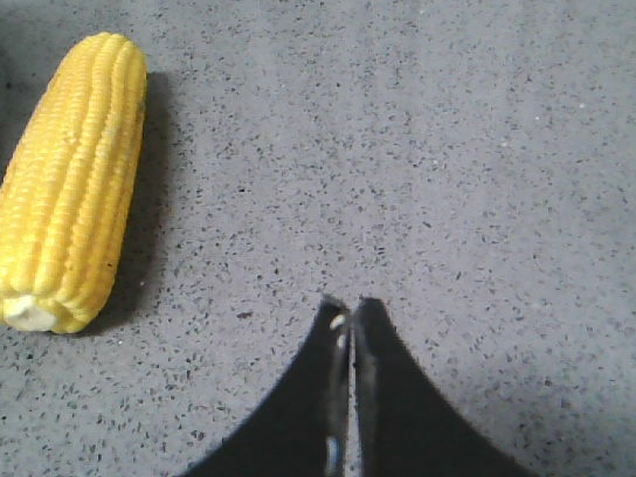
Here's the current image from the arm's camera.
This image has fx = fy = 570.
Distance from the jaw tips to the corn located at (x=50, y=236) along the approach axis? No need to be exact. About 0.09 m
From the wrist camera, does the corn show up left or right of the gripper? Left
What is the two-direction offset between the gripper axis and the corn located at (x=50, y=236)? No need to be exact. Left by 0.11 m, down by 0.02 m
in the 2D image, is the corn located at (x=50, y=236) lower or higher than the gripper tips Higher
